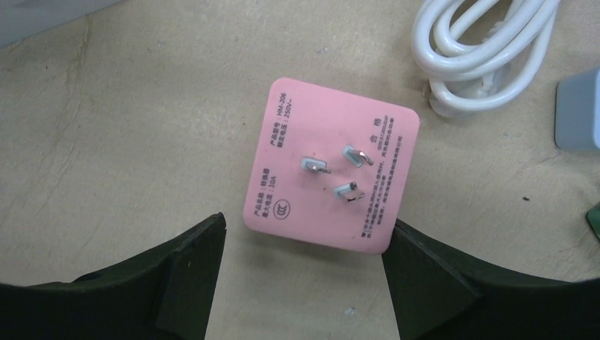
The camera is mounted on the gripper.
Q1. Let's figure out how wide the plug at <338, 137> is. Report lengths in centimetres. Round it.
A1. It's about 6 cm across.

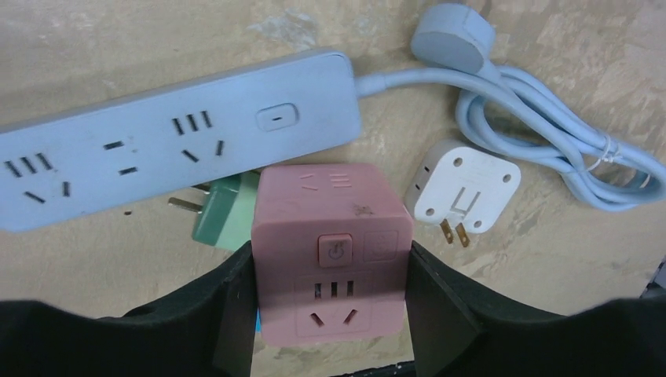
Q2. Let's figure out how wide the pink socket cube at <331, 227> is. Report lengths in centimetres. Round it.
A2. It's about 6 cm across.

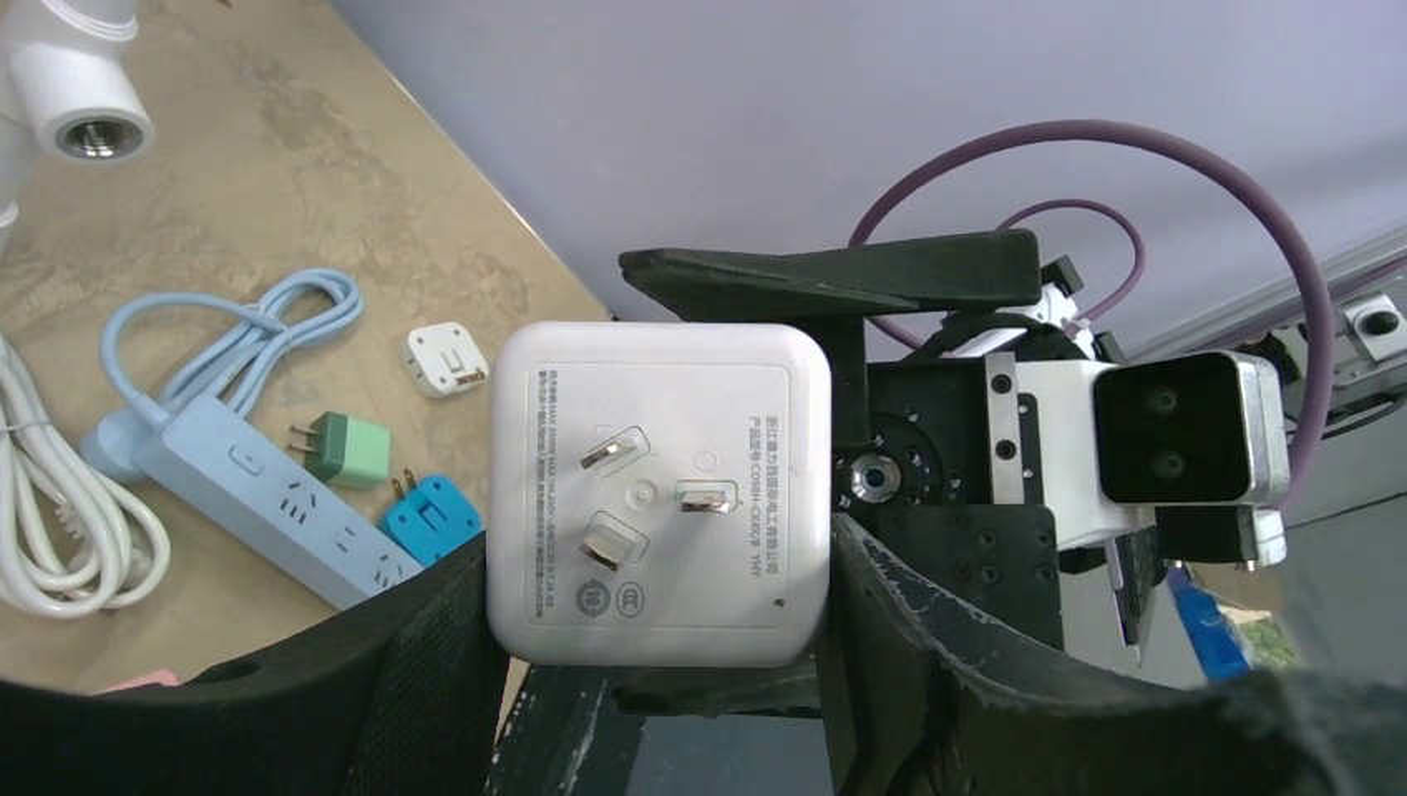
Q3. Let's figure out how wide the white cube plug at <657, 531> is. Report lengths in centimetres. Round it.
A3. It's about 5 cm across.

